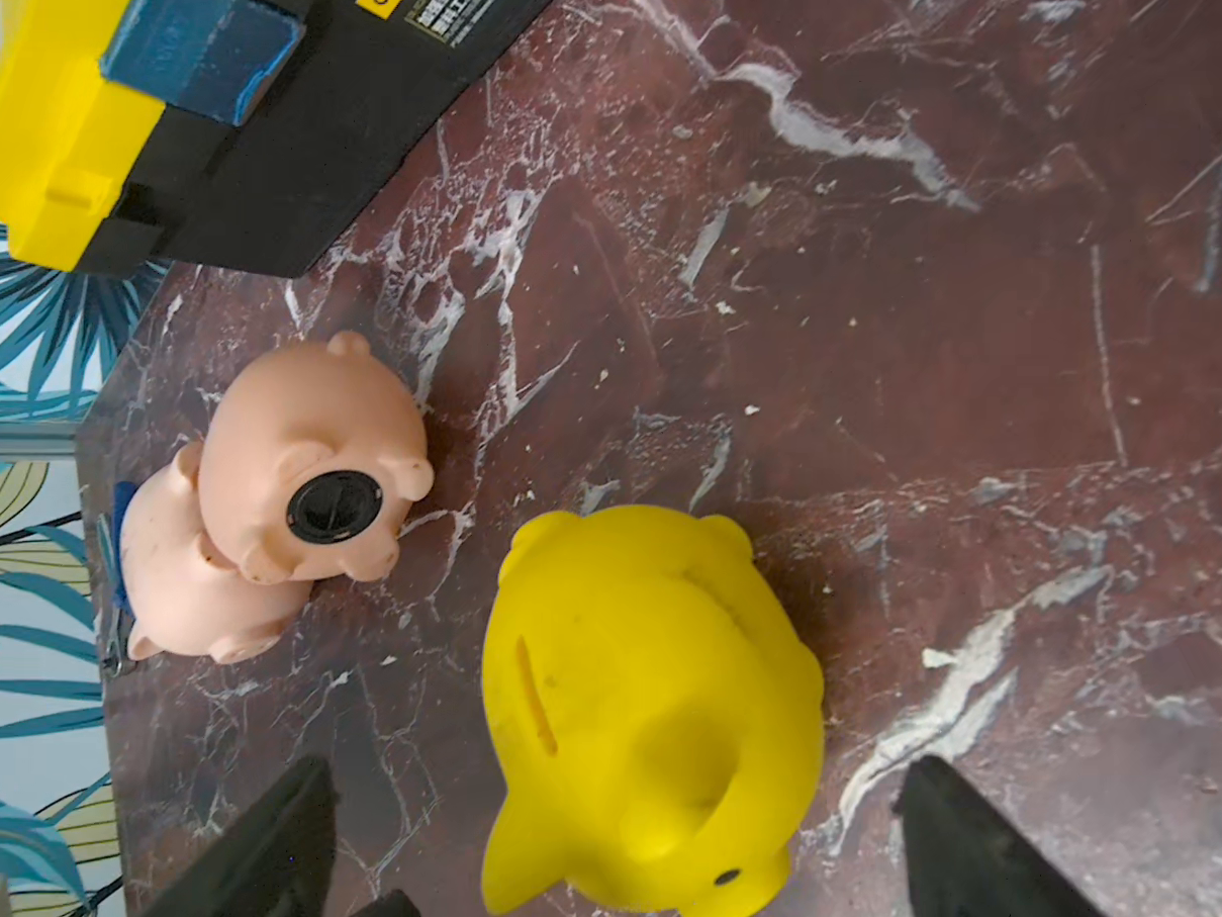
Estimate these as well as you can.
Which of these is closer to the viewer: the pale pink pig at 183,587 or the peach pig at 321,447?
the peach pig

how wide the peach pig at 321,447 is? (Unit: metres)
0.107 m

